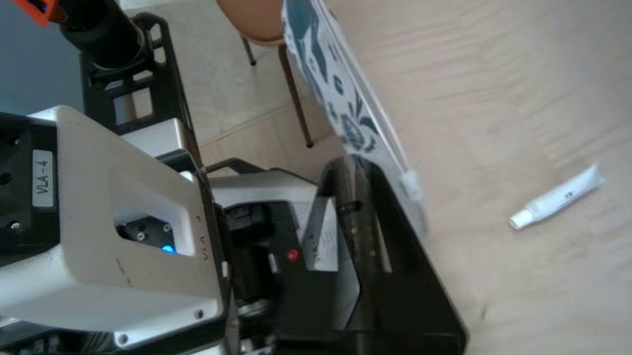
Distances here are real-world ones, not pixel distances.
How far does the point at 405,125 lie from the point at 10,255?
0.889 ft

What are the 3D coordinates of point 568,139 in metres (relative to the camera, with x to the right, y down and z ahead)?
(0.177, -0.027, 0.236)

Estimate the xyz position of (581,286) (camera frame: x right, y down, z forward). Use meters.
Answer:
(0.170, 0.070, 0.215)

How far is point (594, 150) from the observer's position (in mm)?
231

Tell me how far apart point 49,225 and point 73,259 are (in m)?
0.026

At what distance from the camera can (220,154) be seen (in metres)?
1.244

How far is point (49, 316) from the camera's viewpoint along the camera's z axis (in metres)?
0.264

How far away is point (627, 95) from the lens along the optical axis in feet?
0.779

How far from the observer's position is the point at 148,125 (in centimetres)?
51.9

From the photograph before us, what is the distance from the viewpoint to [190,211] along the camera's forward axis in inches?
17.29

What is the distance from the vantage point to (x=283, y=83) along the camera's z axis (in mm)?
1282

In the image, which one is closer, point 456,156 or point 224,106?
point 456,156

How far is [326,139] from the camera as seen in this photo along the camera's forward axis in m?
1.151

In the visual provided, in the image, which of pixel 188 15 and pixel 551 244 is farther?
pixel 188 15

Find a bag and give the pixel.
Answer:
[326, 69]

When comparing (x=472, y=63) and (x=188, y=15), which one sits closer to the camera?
(x=472, y=63)

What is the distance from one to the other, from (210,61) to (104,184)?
1.258m

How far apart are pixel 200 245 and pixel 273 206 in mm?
431
